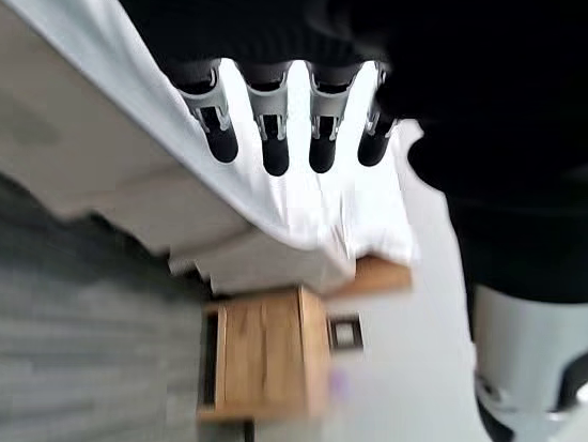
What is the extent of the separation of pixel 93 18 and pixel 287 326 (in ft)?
3.00

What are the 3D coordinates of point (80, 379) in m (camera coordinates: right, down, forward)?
(-0.461, 0.342, 0.720)

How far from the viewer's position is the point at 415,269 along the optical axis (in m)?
1.28

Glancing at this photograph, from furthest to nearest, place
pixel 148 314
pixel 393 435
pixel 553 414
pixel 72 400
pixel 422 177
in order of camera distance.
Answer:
pixel 393 435 > pixel 148 314 > pixel 72 400 > pixel 553 414 > pixel 422 177

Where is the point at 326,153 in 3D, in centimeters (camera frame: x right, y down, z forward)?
(1.7, -3.6, 17.7)

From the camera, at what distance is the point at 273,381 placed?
0.99m

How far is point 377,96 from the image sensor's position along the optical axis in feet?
0.26

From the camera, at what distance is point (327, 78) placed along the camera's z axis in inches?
4.94

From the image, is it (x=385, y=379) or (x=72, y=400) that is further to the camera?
(x=385, y=379)

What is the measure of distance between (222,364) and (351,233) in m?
0.57

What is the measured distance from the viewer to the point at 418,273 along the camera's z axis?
1272mm

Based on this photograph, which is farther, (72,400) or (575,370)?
(72,400)

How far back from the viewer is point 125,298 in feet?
2.84

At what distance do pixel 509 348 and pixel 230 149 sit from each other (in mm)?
136

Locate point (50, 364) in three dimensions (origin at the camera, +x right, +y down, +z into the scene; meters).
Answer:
(-0.488, 0.288, 0.668)

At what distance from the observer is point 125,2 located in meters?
0.07

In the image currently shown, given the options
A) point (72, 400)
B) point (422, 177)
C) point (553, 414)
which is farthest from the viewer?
point (72, 400)

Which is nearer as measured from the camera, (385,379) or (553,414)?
(553,414)

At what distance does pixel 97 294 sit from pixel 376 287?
89.2 cm

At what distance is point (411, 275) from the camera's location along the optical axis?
1.23 m

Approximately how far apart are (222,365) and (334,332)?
1.423 feet

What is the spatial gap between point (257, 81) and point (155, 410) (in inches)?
39.58

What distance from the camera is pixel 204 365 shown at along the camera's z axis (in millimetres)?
1080
